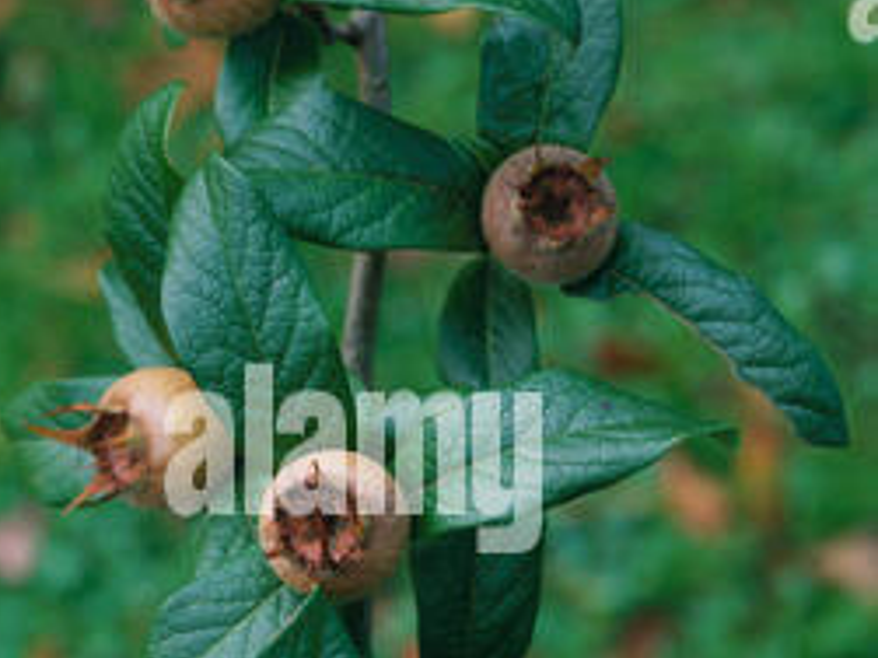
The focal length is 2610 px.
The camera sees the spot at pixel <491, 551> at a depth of 571 mm.
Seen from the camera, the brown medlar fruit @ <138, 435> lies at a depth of 542 mm.
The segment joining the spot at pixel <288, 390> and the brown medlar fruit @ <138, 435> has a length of 35 mm.
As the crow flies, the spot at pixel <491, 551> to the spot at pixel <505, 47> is 110 mm.
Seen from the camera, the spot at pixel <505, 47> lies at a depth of 569 mm.
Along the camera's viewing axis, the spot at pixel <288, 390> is 532 mm out.
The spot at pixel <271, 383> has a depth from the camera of 531 mm.
